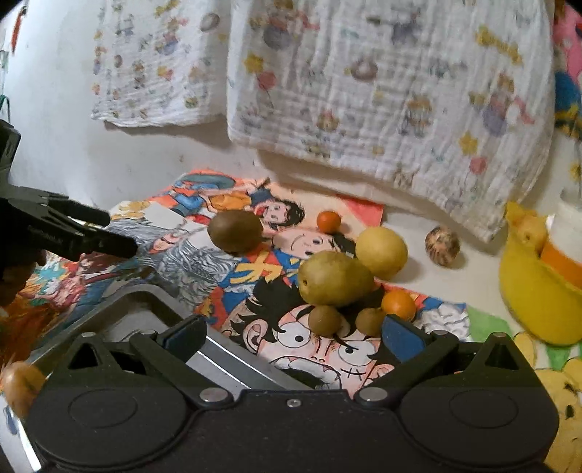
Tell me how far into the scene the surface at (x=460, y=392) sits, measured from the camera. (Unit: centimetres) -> 4.8cm
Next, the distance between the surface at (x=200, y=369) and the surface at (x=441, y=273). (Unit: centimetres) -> 30.1cm
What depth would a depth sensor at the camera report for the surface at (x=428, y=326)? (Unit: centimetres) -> 24.4cm
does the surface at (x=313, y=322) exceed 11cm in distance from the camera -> yep
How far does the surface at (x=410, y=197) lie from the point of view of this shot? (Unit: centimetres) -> 36.6cm
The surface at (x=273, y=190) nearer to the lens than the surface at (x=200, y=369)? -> nope
